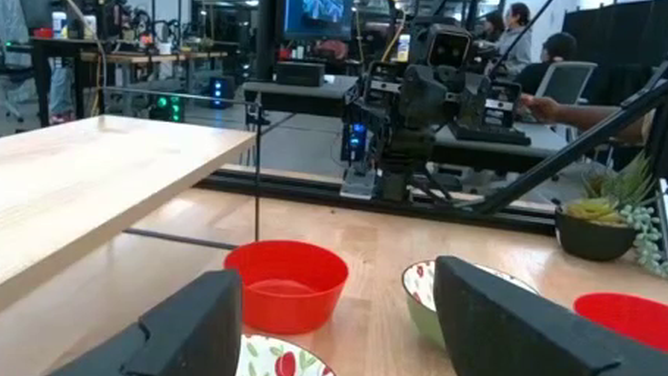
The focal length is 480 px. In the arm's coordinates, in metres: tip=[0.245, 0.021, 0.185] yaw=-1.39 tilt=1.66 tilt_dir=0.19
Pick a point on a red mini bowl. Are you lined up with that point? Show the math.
Red mini bowl: pixel (294, 273)
Spot straight below the gripper: below the image
Error right in the image ≈ 0.005 m
Error up in the image ≈ 0.354 m
Image right, in the arm's axes = (cos(yaw), sin(yaw)) = (cos(-1.39), sin(-1.39)) = (0.180, -0.984)
Image up, in the arm's axes = (-sin(yaw), cos(yaw)) = (0.984, 0.180)
Move = error right × image right + error up × image up = 0.005 × (0.180, -0.984) + 0.354 × (0.984, 0.180) = (0.349, 0.059) m
Goal = tip + move = (0.245, 0.021) + (0.349, 0.059) = (0.594, 0.080) m
Length of the move = √(0.349² + 0.059²) = 0.354 m
Lined up (within 0.02 m)? 0.354 ≥ 0.02, so no
